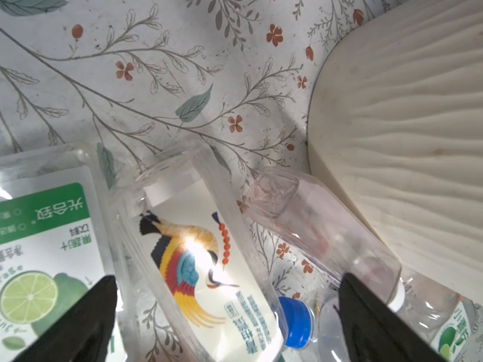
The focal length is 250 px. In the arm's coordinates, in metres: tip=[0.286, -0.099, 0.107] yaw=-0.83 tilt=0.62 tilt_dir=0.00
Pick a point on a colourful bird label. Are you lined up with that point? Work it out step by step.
Colourful bird label: at (190, 246)
Going straight down, the gripper lands at: (196, 256)
Error right in the picture ~ -0.003 m
Error up in the picture ~ 0.006 m
Picture right, in the arm's axes = (cos(yaw), sin(yaw)) = (cos(-0.83), sin(-0.83)) = (0.675, -0.738)
Picture up, in the arm's axes = (-sin(yaw), cos(yaw)) = (0.738, 0.675)
Move = error right * picture right + error up * picture up = -0.003 * (0.675, -0.738) + 0.006 * (0.738, 0.675) = (0.002, 0.006) m
Target = tip + move = (0.286, -0.099) + (0.002, 0.006) = (0.288, -0.093) m
Distance to move = sqrt(0.002**2 + 0.006**2) = 0.006 m
Lined up (within 0.02 m)? 0.006 < 0.02, so yes
